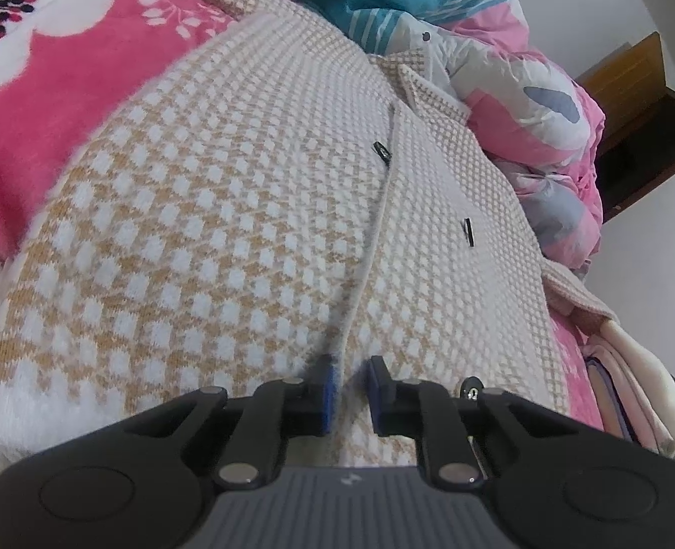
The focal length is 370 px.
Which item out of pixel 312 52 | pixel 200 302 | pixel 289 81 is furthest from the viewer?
pixel 312 52

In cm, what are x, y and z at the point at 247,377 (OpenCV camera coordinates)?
(-3.3, 3.7, 13.0)

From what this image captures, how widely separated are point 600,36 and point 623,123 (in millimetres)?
761

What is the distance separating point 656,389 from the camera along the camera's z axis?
44.0 centimetres

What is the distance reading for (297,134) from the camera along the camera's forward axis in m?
0.22

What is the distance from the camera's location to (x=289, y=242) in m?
0.17

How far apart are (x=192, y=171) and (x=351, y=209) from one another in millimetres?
107

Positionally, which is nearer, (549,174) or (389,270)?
(389,270)

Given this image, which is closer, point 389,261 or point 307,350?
point 307,350

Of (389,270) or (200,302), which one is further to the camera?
(389,270)

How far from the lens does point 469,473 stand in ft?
0.19

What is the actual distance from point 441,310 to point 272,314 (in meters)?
0.12

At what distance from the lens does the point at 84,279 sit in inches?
3.73

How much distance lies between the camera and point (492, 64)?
0.51 meters

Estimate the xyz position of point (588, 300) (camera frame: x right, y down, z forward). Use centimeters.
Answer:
(44.1, 4.5, 54.6)

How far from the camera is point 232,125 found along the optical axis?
0.17m

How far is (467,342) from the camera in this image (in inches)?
8.77

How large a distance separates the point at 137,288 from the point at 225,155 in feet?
0.25

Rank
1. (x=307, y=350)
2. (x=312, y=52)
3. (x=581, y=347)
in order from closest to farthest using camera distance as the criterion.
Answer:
1. (x=307, y=350)
2. (x=312, y=52)
3. (x=581, y=347)

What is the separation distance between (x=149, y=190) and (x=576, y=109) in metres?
0.83

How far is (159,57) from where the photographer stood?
0.18m

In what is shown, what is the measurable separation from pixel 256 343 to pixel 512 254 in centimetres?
39.6

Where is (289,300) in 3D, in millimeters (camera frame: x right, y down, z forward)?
(-20, 11, 153)
